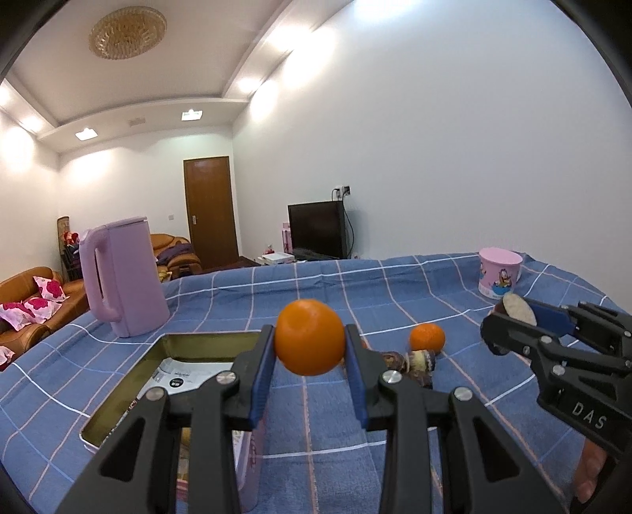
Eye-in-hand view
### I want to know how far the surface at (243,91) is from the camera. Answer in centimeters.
The depth of the surface at (243,91) is 276.2 cm.

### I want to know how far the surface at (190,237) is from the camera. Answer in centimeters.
The depth of the surface at (190,237) is 393.9 cm.

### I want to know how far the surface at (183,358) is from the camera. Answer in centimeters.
The depth of the surface at (183,358) is 28.6 cm.

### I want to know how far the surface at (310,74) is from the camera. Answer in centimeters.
The depth of the surface at (310,74) is 174.7 cm.

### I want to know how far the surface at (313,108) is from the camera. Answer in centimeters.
The depth of the surface at (313,108) is 185.1 cm.

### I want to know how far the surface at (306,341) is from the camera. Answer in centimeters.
The depth of the surface at (306,341) is 10.1 cm.

